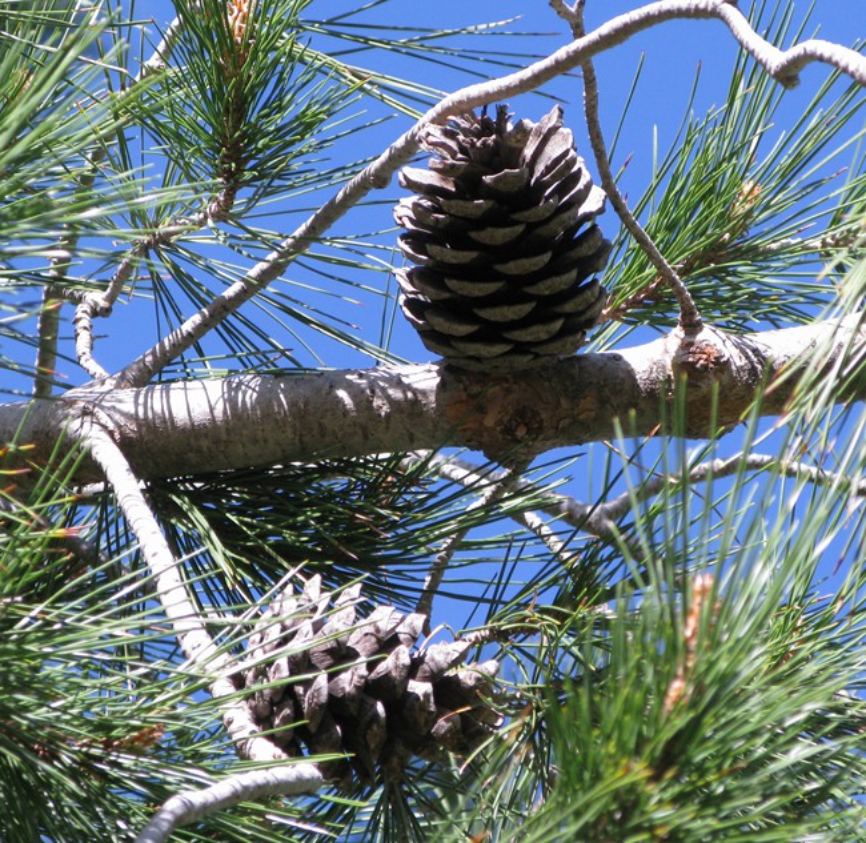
- Which has more distance from the camera: the small side branch at (625, 501) or the pine branch at (446, 401)? Format: JSON
- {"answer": "small side branch"}
- Planning a pinch grasp: is the large pine cone at (501, 244) narrower than the 59mm finger gap? Format: JSON
- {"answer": false}
- the depth at the large pine cone at (501, 244)? (Unit: mm) Format: JSON
- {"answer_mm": 823}
